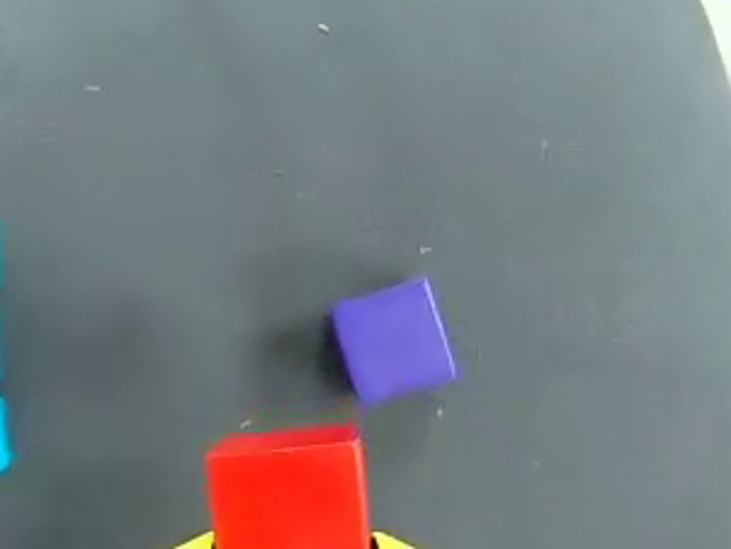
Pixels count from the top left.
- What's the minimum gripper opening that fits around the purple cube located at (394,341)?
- 0.031 m.
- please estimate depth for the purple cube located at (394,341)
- 0.140 m.
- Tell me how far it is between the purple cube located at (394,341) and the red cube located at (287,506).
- 0.064 m.
